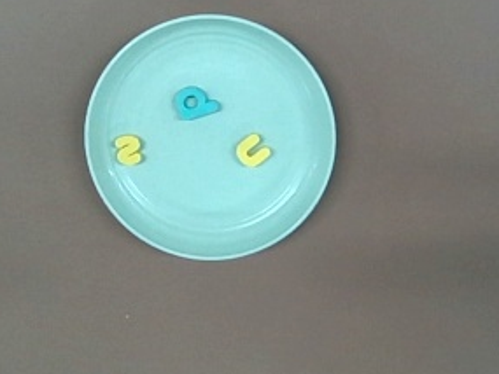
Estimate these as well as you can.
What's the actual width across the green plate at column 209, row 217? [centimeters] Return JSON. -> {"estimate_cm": 20.1}
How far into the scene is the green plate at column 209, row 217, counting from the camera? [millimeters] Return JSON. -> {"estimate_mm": 573}
